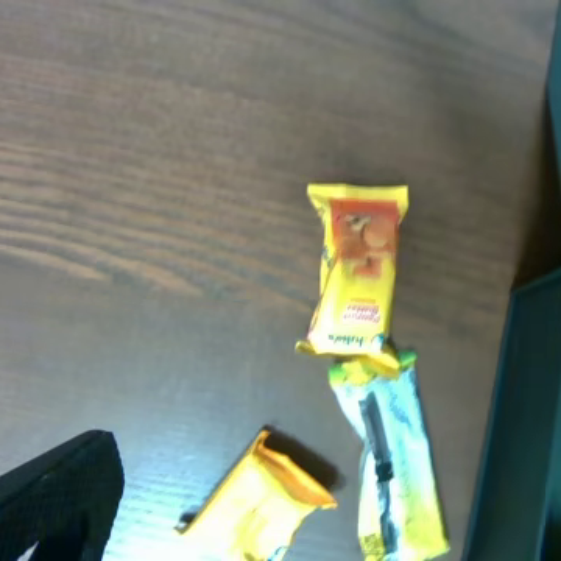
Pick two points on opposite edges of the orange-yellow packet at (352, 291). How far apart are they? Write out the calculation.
Actual size ≈ 10.8 cm
Opposite edges: (349, 355), (357, 187)
Apparent size = √((357 - 349)² + (355 - 187)²) = 168 px
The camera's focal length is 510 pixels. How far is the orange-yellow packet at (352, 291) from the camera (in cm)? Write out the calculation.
Depth = focal length × actual size / apparent size = 510 × 10.8 / 168 = 32.8 cm
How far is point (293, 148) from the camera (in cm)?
34.8
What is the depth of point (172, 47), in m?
0.35
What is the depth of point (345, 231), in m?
0.31
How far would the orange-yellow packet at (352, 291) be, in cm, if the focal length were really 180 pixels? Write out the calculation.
Depth = focal length × actual size / apparent size = 180 × 10.8 / 168 = 11.6 cm
